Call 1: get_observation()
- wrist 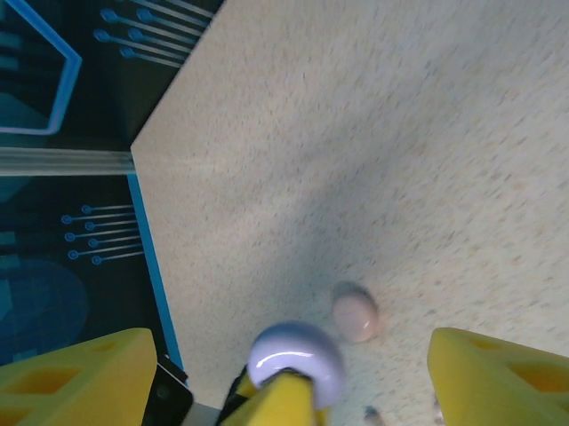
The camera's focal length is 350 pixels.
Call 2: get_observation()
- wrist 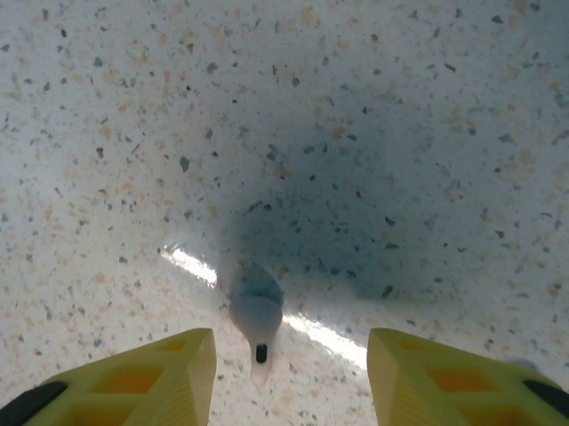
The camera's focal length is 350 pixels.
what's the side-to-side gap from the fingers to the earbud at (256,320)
1.0 centimetres left
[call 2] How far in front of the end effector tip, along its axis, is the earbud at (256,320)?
1.3 centimetres
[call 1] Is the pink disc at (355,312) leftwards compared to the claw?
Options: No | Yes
No
